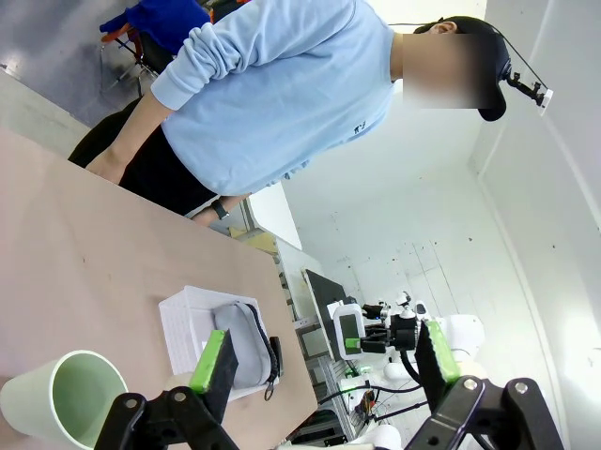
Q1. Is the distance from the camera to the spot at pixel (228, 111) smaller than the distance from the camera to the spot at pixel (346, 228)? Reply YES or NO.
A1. YES.

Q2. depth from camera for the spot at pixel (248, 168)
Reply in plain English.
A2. 75.4 centimeters.

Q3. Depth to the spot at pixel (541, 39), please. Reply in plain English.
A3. Its depth is about 162.2 centimeters.

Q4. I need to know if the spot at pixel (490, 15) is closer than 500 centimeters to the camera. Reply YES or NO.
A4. YES.

